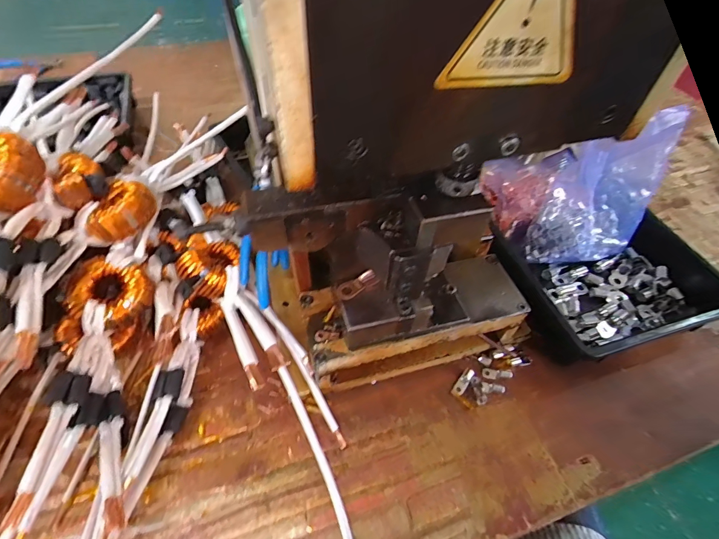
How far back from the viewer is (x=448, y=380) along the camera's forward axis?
448 mm

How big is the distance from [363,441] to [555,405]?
8.83 inches

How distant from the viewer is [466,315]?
0.40 m

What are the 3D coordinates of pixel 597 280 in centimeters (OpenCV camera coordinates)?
(33.9, 1.5, 53.5)

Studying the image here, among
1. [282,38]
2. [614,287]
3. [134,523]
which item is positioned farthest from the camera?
[614,287]

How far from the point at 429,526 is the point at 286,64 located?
0.40 meters

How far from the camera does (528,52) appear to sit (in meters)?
0.19

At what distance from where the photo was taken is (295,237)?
297 mm

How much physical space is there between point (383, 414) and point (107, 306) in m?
0.31

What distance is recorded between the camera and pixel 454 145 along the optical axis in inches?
8.89

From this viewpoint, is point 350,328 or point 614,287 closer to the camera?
point 350,328

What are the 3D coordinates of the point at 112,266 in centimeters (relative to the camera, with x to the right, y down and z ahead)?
(-26.2, -0.3, 39.9)

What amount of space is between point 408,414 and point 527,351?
0.18 m

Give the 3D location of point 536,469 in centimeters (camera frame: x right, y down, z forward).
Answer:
(18.3, 20.8, 39.1)

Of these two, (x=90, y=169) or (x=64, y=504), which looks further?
(x=90, y=169)

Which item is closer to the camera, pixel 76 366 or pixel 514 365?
pixel 76 366

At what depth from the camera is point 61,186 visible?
385mm

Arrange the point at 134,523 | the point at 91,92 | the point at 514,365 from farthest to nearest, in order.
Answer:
the point at 91,92 > the point at 514,365 > the point at 134,523

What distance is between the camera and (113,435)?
35.4 cm

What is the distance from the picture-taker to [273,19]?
0.489ft

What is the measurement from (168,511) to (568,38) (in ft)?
1.56

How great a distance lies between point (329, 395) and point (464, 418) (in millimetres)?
155

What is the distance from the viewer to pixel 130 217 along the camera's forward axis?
1.350 feet
